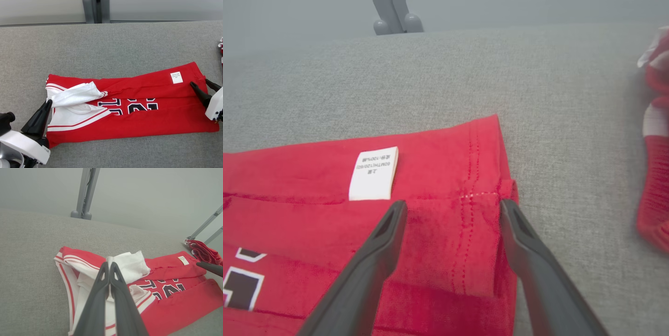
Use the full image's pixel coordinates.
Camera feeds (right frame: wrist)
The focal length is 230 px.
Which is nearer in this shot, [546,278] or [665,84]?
[546,278]

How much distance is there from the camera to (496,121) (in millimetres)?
145

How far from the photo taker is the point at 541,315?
0.059 meters

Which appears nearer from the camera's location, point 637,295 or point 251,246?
point 637,295

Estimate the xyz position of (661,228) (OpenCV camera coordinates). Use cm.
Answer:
(8.3, 2.3, 8.3)

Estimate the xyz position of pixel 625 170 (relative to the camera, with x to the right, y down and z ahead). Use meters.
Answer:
(0.098, 0.001, 0.122)

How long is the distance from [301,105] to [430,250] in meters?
0.202

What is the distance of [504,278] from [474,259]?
0.016 metres

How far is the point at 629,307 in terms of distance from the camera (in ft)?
0.293

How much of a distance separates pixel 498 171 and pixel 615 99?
0.100 m

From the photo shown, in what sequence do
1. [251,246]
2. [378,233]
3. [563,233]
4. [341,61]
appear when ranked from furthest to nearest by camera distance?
[341,61]
[251,246]
[563,233]
[378,233]

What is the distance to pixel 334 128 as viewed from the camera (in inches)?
7.75

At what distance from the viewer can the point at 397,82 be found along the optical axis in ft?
0.698

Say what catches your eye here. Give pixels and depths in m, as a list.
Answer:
- stitched hem (473, 196): 0.112 m
- white label (373, 173): 0.136 m

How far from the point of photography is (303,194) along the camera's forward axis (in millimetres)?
145

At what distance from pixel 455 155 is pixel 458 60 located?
123 mm

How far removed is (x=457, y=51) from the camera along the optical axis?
0.224m

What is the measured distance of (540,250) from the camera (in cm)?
7.5
